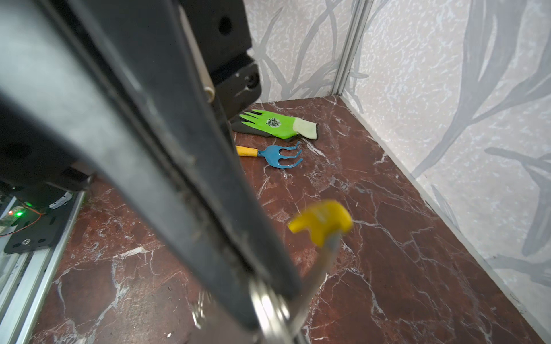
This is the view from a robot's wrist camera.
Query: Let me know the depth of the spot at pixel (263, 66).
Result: 62 cm
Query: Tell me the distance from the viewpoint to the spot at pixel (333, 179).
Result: 45 cm
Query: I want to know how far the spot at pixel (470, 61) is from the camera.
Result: 35 cm
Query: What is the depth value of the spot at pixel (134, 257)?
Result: 33 cm
